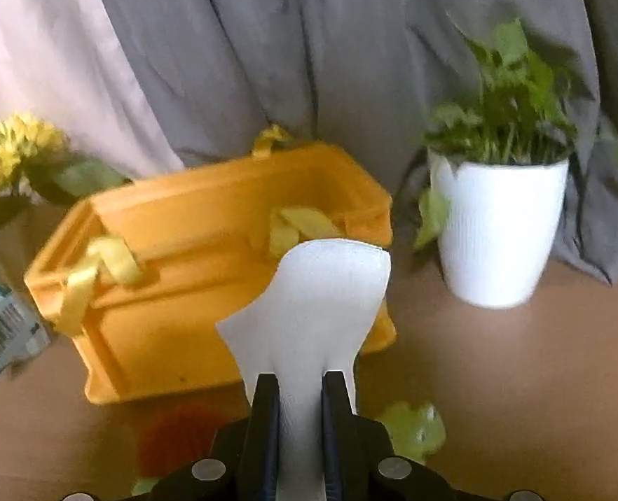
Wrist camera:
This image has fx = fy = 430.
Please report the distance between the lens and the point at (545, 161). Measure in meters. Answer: The camera is 0.353 meters from the point at (545, 161).
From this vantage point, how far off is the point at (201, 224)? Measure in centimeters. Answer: I'd say 46.8 centimeters.
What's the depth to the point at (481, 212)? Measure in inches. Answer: The camera is 13.9 inches from the point at (481, 212).
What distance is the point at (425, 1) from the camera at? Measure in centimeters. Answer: It's 43.5 centimeters away.
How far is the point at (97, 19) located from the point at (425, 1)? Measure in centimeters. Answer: Roughly 40.5 centimeters.
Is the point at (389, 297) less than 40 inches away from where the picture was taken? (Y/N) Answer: Y
